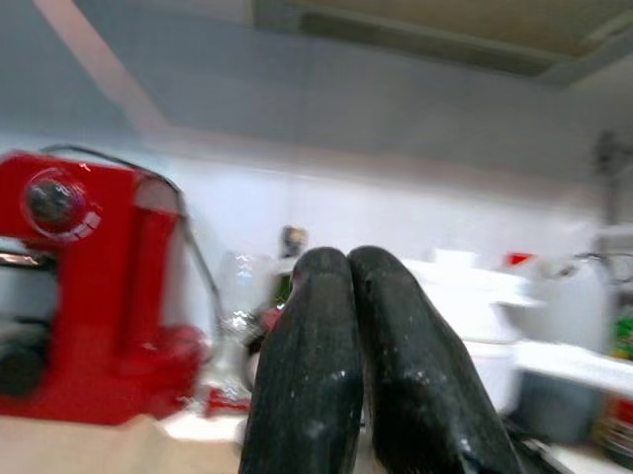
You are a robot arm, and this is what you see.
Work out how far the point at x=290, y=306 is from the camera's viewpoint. About 7.0 cm from the camera.
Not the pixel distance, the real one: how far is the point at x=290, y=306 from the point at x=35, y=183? My estimate is 47.3 cm.
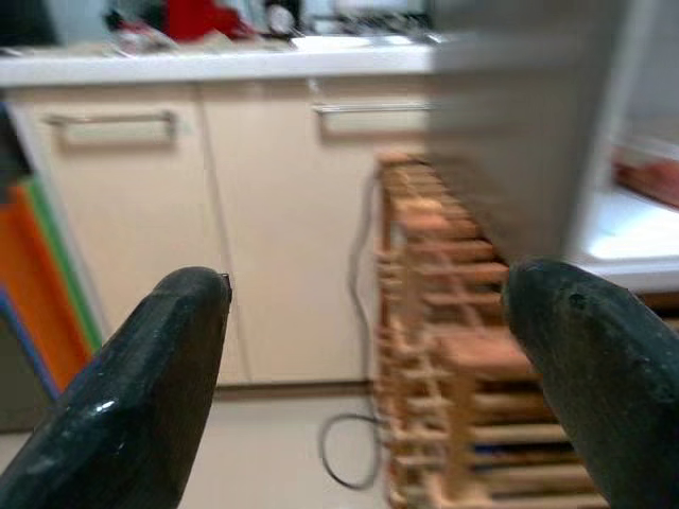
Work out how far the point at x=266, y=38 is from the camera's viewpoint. About 88.8 cm from the camera.
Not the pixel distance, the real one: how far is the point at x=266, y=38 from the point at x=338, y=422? My estimate is 87.7 cm.
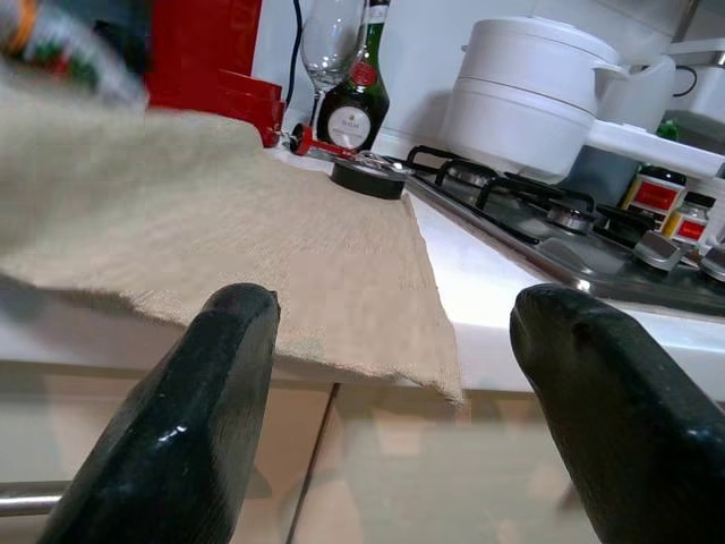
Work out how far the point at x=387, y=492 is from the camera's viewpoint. About 25.7 cm from the camera.
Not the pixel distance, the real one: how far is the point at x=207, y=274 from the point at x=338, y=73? My estimate is 48.9 cm.
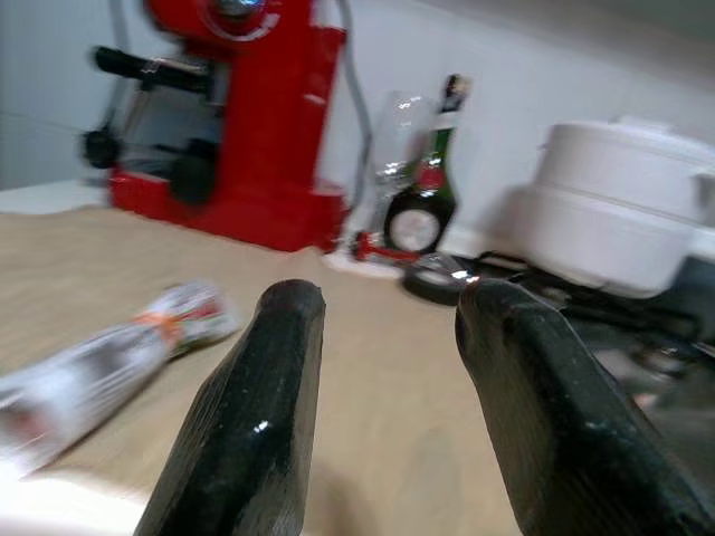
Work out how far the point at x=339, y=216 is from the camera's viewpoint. About 54.3 cm from the camera.
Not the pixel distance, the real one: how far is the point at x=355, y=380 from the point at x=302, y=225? My estimate is 25.6 cm.
